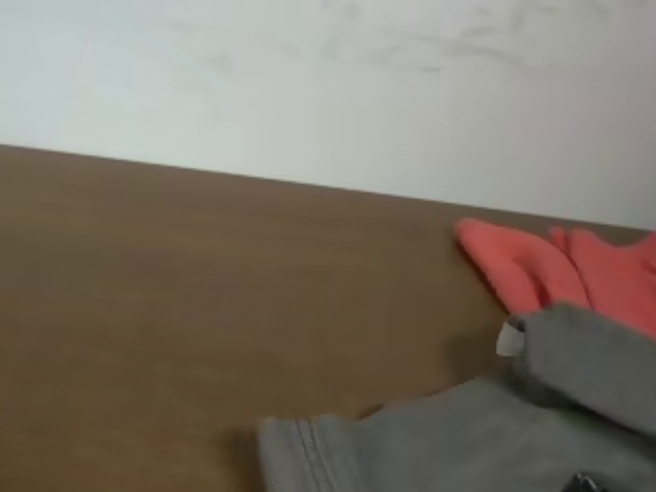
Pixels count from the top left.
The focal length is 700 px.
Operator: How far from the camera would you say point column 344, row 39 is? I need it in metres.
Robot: about 0.577 m
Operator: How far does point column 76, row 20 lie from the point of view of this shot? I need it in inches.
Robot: about 22.2 in
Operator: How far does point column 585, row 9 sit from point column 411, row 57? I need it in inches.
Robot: about 5.3 in
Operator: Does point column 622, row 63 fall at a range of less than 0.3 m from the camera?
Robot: no
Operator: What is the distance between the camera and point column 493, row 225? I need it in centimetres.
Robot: about 57.0 cm
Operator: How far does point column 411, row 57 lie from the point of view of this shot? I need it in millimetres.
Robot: about 585 mm
